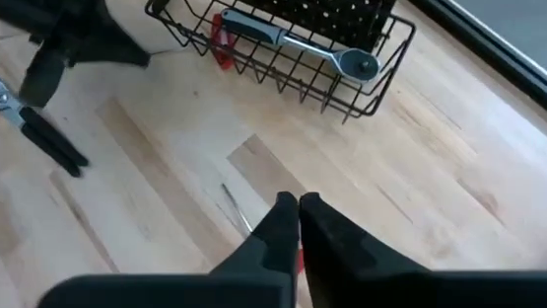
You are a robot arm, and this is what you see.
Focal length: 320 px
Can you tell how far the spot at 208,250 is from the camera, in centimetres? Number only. 34.4
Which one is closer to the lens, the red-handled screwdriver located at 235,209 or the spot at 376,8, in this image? spot at 376,8
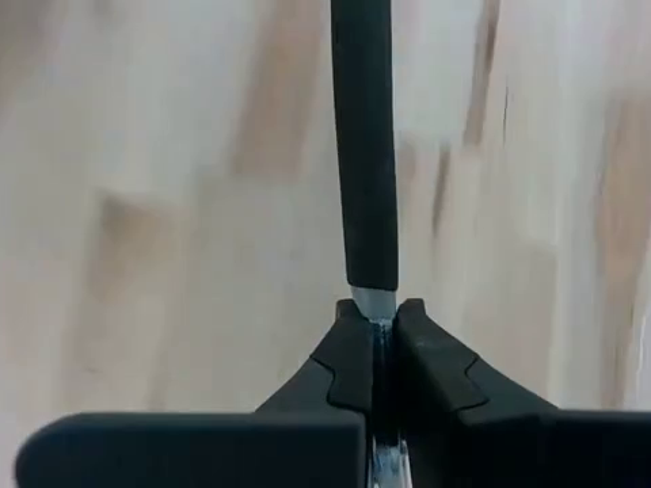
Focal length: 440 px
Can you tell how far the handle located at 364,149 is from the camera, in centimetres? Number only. 8.6
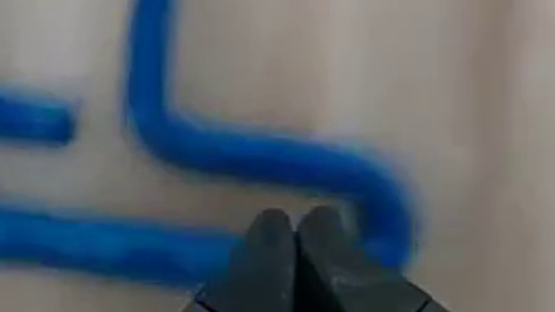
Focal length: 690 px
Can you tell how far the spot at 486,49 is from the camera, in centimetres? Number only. 13.1
